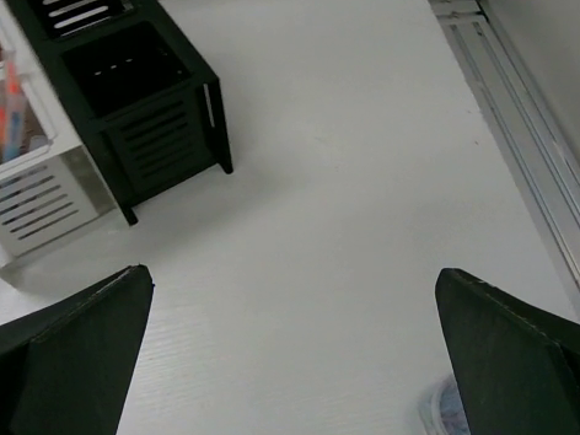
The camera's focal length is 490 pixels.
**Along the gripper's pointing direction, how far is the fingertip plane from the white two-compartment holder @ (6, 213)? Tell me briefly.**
5.6 inches more.

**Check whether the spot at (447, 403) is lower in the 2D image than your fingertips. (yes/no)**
Yes.

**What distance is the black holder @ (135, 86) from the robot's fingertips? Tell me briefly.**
roughly 13.3 inches

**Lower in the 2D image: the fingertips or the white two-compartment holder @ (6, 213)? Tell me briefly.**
The fingertips are lower in the 2D image.

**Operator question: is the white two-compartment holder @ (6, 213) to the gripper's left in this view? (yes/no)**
Yes.

